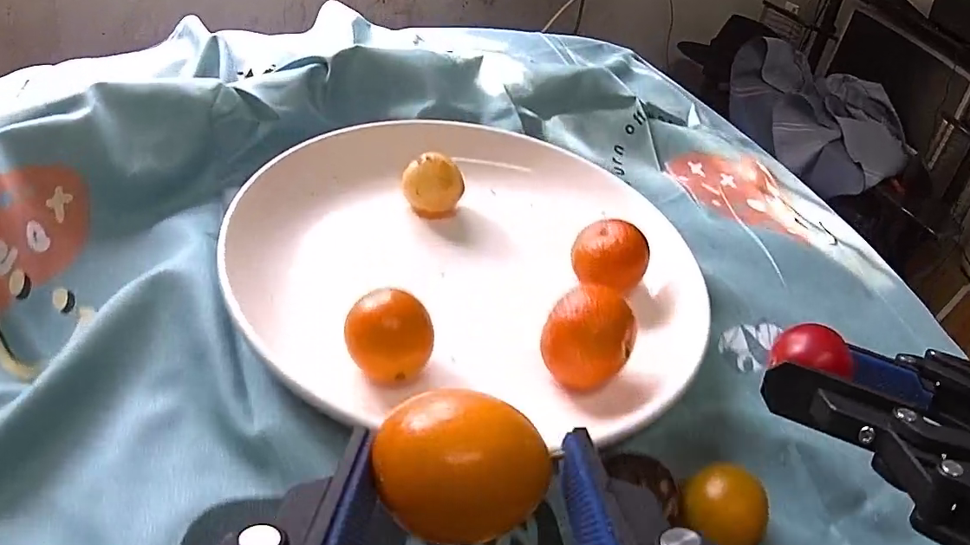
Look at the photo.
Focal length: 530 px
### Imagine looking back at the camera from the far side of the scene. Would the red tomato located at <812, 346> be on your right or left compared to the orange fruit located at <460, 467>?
left

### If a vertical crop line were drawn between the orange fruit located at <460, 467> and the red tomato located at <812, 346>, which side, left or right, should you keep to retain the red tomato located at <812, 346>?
right

